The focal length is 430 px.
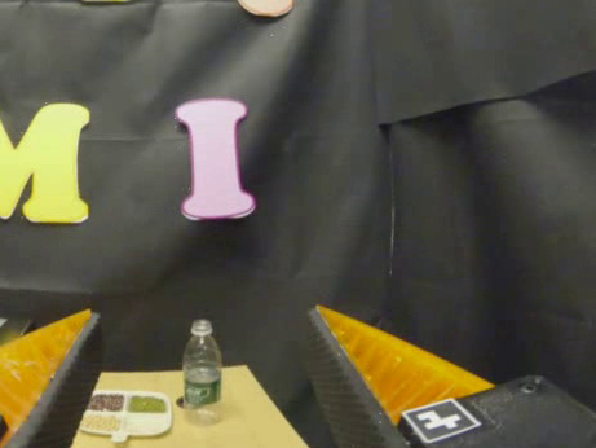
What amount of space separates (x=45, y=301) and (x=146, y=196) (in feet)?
1.21

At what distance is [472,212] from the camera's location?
85.2 cm

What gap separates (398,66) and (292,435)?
97.4 cm

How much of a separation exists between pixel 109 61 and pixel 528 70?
0.94 meters

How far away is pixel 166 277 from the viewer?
37.46 inches

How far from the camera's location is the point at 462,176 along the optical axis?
873mm

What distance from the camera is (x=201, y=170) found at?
96.4 centimetres

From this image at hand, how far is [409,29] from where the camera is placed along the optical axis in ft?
3.11

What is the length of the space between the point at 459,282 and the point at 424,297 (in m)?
0.13

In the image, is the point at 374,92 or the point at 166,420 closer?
the point at 166,420

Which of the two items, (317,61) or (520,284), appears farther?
(317,61)

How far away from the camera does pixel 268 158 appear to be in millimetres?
1032

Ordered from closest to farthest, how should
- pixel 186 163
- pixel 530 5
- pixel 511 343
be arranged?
pixel 530 5 → pixel 511 343 → pixel 186 163

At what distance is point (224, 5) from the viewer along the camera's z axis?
96.0cm

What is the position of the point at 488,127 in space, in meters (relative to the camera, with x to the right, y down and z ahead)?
(0.403, -0.198, 0.782)

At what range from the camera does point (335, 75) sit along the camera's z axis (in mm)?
1080

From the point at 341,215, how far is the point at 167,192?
45.4cm

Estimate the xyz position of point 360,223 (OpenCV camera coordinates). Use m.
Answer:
(0.168, 0.002, 1.116)

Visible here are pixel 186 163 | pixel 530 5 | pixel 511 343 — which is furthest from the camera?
pixel 186 163

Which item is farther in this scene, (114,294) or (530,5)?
(114,294)

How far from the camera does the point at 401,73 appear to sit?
100.7cm

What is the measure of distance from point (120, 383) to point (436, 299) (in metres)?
0.72

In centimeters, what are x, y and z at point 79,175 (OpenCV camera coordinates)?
(-49.4, -11.5, 85.1)
